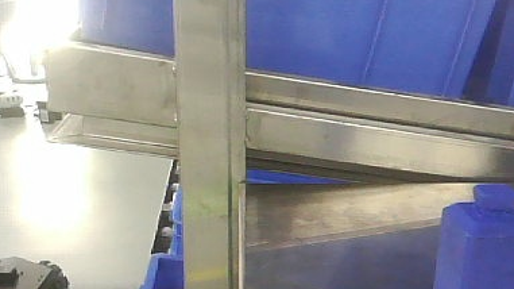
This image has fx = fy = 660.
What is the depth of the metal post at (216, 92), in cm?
61.0
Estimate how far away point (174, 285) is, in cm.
113.2
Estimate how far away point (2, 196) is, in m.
2.807
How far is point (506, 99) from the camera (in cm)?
75.6
